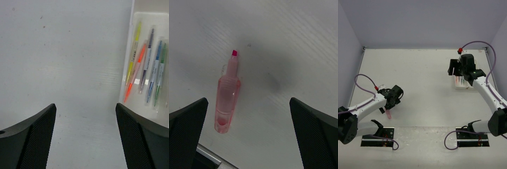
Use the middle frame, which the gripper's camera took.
Check whether the pink marker seen at <225, 102> measures more than 2 inches from side to side.
No
Work out how far the counter seen at <308, 42> is from the camera's viewpoint.
6.0 inches
what depth is the pink marker seen at <225, 102> at
7.0 inches
